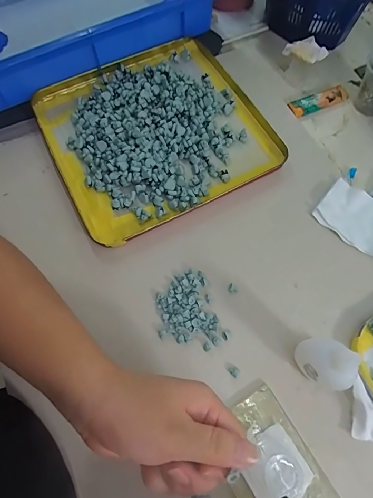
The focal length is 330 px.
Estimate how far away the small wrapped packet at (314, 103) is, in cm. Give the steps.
Opposite edges: (291, 111), (346, 91)
Actual size ≈ 7.5 cm
Size in pixels = √((346 - 291)² + (111 - 91)²) = 59 px
Distance = focal length · actual size / size in pixels = 330 · 7.5 / 59 = 41.9 cm
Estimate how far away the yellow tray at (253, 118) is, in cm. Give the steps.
Opposite edges: (61, 177), (242, 89)
Actual size ≈ 24.1 cm
Size in pixels = √((242 - 61)² + (177 - 89)²) = 201 px
Distance = focal length · actual size / size in pixels = 330 · 24.1 / 201 = 39.6 cm
